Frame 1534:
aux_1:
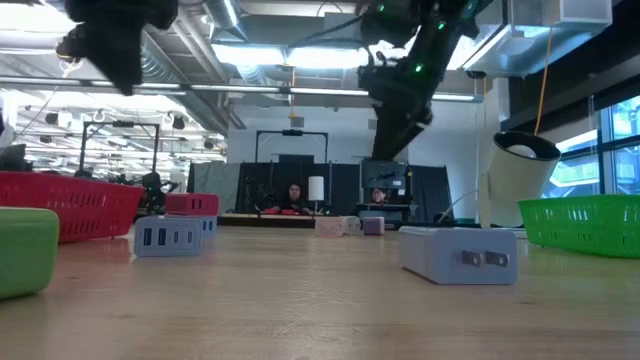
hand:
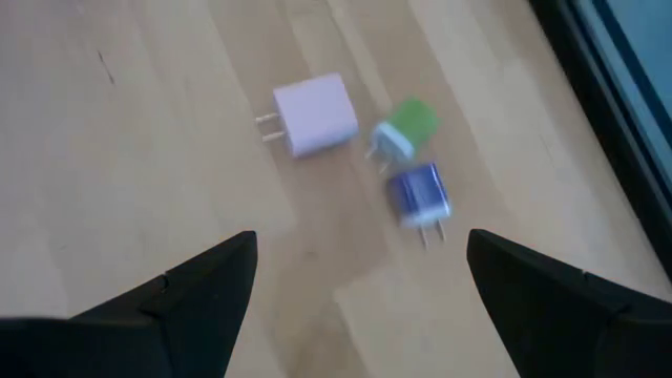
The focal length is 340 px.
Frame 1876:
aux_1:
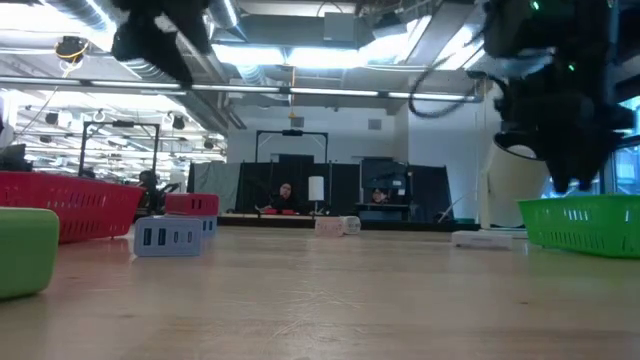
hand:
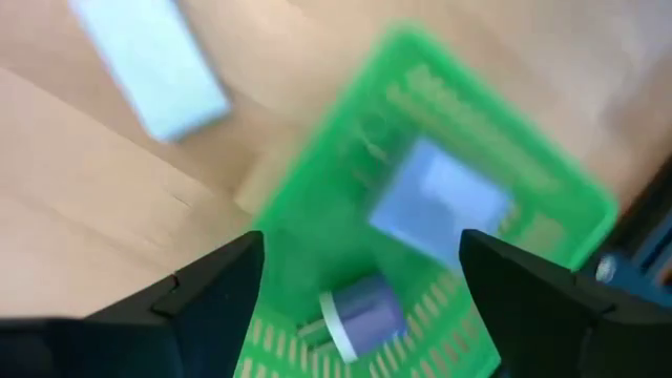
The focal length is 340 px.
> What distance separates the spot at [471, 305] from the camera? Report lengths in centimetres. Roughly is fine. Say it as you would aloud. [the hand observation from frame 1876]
sixteen centimetres
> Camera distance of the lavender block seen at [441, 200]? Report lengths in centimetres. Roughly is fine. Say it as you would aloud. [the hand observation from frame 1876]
fifteen centimetres
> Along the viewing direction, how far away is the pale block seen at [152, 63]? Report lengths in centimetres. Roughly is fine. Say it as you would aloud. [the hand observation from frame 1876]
fourteen centimetres
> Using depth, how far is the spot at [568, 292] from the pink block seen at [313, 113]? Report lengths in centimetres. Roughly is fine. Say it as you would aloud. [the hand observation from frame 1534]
seventeen centimetres
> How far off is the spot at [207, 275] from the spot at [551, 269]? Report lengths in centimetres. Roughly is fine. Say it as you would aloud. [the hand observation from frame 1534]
eight centimetres
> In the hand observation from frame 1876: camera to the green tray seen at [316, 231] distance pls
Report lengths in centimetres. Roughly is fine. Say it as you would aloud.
seventeen centimetres
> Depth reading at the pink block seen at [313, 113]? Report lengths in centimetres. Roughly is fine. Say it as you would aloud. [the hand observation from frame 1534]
twenty-one centimetres
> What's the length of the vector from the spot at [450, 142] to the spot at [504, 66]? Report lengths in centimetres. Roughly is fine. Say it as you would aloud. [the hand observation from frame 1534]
eight centimetres
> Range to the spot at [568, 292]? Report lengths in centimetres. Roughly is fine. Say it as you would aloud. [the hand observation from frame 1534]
seven centimetres
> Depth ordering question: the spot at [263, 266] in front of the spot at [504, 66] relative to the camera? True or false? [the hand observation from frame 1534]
true
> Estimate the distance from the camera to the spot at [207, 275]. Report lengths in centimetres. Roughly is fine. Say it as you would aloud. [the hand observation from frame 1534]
seven centimetres
